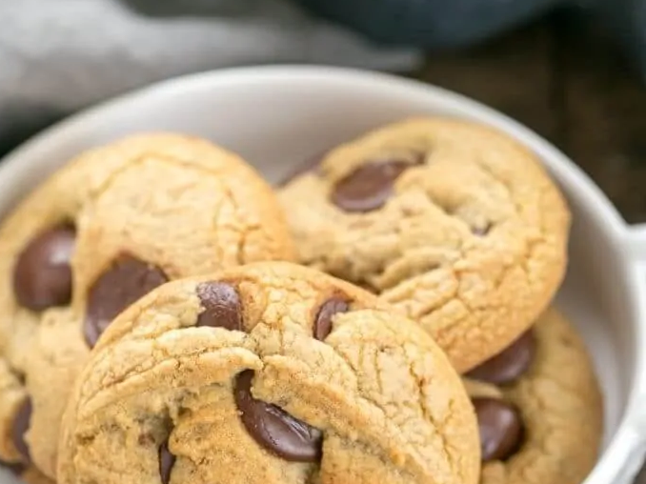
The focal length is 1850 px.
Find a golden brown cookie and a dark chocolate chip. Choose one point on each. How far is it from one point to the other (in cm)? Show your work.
Golden brown cookie: at (268, 449), depth ≈ 36.6 cm
Dark chocolate chip: at (118, 292), depth ≈ 39.9 cm
Difference in the image plane ≈ 4.6 cm
Depth difference = 39.9 − 36.6 = 3.3 cm
Straight-line distance = √(difference in the image plane² + depth difference²) = √(4.6² + 3.3²) = 5.7 cm
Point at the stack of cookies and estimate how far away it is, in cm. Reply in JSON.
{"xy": [286, 367], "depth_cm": 36.0}
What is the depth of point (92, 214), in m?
0.41
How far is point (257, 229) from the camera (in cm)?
39.8
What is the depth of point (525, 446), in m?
0.40
